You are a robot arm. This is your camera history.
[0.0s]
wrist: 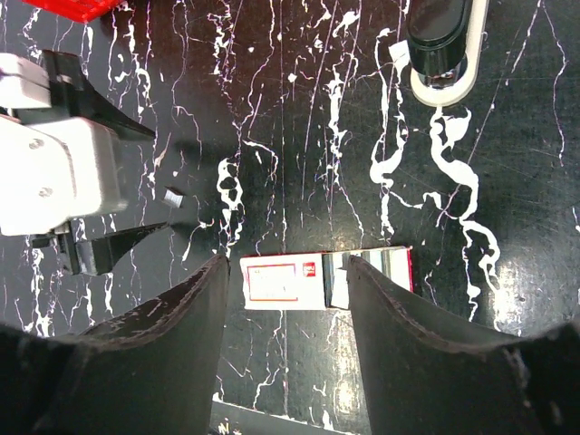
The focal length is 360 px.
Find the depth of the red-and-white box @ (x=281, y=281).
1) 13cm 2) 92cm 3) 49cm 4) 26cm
4) 26cm
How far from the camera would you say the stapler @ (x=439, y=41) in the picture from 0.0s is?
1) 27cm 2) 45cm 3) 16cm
3) 16cm
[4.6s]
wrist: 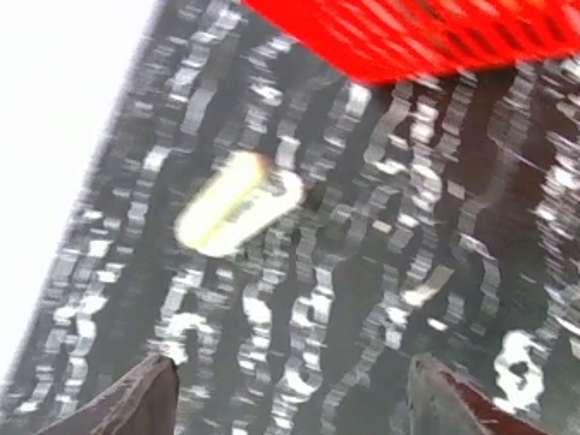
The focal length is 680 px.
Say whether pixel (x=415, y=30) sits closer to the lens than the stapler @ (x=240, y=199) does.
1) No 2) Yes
2) Yes
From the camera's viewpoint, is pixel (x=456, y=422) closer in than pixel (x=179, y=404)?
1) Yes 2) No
1) Yes
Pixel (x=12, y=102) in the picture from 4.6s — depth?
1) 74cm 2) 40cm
1) 74cm
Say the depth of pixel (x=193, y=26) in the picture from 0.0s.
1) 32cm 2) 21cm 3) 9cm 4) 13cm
1) 32cm
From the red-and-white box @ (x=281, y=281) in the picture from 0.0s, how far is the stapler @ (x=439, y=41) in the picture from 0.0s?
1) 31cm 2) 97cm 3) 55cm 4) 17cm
4) 17cm
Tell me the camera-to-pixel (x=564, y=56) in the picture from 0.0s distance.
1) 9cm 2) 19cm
2) 19cm
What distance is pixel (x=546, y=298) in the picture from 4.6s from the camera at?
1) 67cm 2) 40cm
2) 40cm
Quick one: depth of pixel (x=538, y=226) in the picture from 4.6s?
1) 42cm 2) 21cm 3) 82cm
1) 42cm
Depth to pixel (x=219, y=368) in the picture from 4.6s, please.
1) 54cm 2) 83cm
1) 54cm
